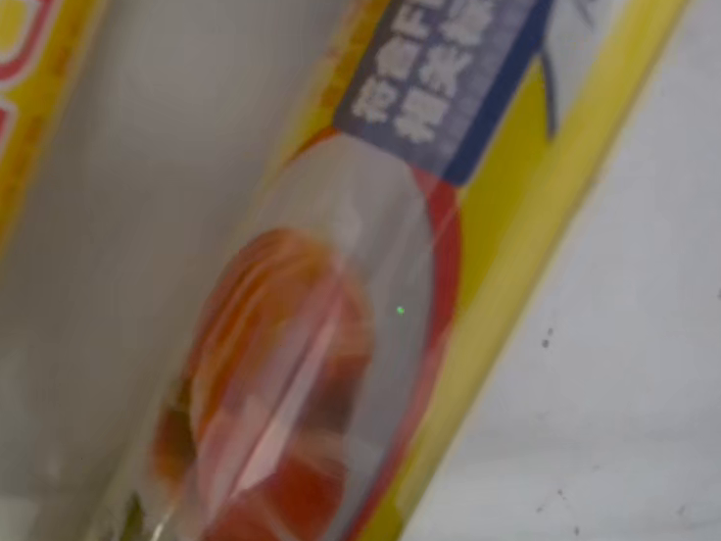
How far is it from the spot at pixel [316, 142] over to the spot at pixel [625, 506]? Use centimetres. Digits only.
11.1
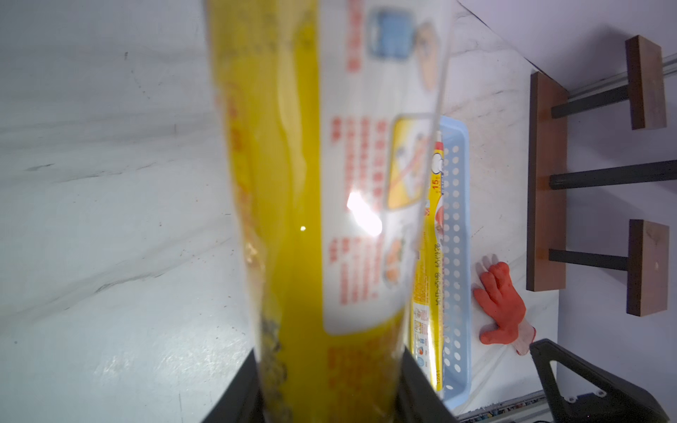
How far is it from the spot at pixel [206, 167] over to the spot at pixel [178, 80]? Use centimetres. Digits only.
8.6
